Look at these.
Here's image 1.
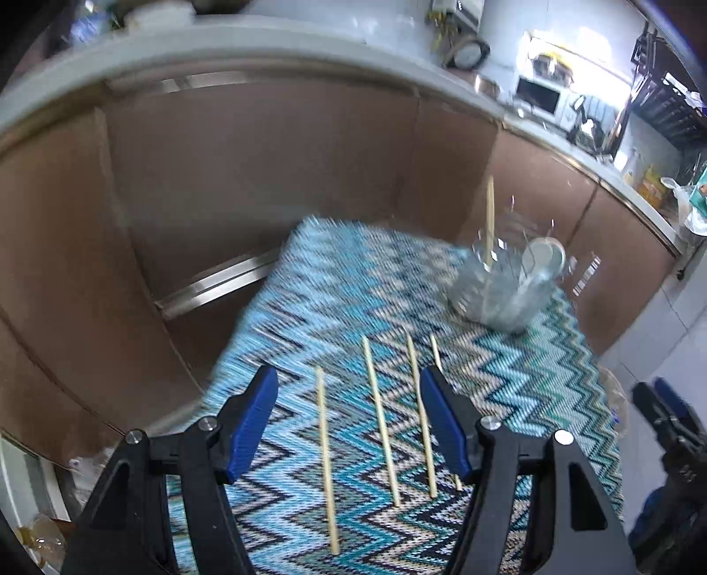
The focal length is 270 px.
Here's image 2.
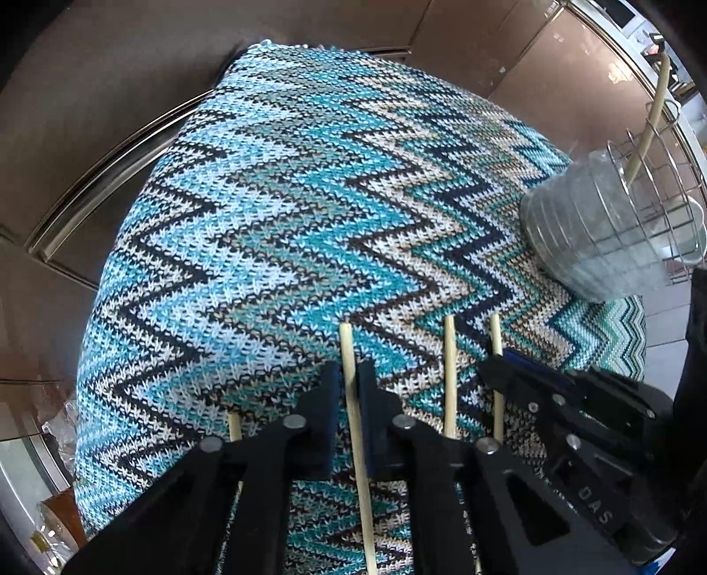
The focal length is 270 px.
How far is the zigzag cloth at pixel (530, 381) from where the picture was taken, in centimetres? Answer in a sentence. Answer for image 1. In camera coordinates, the zigzag cloth at pixel (530, 381) has a depth of 30.9 cm.
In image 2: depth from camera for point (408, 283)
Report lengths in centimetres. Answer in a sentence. Relative to the camera, point (408, 283) sits at a depth of 14.0 cm.
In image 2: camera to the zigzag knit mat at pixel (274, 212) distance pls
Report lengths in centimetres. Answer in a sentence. The z-distance from the camera to the zigzag knit mat at pixel (274, 212) is 13.3 cm.
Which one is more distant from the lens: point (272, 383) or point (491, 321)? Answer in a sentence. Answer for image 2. Measured from the camera, the farther of point (272, 383) and point (491, 321) is point (491, 321).
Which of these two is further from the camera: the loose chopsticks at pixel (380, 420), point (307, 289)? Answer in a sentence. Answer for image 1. Out of the loose chopsticks at pixel (380, 420) and point (307, 289), the one further from the camera is point (307, 289).
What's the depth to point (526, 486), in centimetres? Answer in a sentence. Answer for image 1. The scene depth at point (526, 486) is 20.0 cm.
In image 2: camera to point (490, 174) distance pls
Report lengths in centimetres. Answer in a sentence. Relative to the camera, point (490, 174) sits at a depth of 17.5 cm.
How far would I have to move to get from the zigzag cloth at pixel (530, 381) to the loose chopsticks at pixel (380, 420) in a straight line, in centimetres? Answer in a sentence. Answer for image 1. The segment joining the zigzag cloth at pixel (530, 381) and the loose chopsticks at pixel (380, 420) has a length of 23.2 cm.
